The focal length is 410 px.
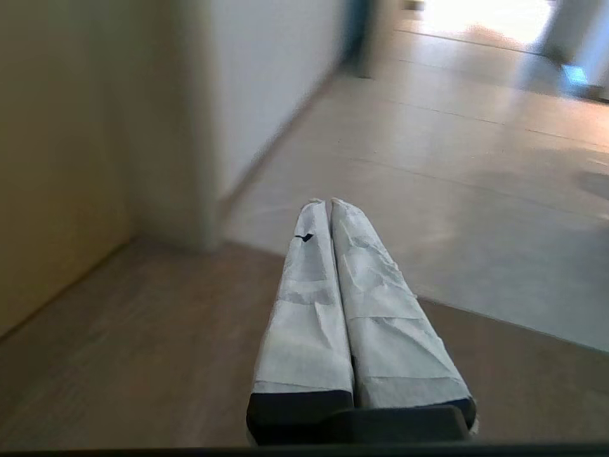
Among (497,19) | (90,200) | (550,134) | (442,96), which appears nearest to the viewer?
(90,200)

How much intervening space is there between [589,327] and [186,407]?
1.05 metres

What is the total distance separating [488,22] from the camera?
3.33m

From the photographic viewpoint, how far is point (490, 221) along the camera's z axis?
141.5 centimetres

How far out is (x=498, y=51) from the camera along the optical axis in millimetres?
2802

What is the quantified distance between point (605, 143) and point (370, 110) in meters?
1.08

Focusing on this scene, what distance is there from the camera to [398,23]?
9.283 ft

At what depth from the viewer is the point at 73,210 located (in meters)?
0.96

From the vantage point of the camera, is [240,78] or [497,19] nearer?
[240,78]

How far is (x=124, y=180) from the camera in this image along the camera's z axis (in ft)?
3.54

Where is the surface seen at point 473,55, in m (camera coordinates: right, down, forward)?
(1.087, -1.117, 2.697)

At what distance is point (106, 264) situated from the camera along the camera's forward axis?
1.12m

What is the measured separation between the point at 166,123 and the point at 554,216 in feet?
4.33

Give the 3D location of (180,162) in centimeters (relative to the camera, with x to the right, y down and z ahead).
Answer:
(-30.3, -15.9, 98.9)

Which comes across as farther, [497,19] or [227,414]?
[497,19]

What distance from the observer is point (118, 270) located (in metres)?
1.11

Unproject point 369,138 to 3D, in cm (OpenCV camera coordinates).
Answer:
(27.3, -38.6, 177.2)

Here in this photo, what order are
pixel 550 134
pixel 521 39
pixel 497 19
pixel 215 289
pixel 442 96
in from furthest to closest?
pixel 497 19 > pixel 521 39 > pixel 442 96 > pixel 550 134 > pixel 215 289

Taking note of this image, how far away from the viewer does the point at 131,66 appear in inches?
33.75

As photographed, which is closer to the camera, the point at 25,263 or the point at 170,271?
the point at 25,263

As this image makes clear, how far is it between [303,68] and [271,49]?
437 mm

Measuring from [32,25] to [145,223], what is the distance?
58.0 centimetres

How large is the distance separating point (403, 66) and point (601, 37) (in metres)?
1.01
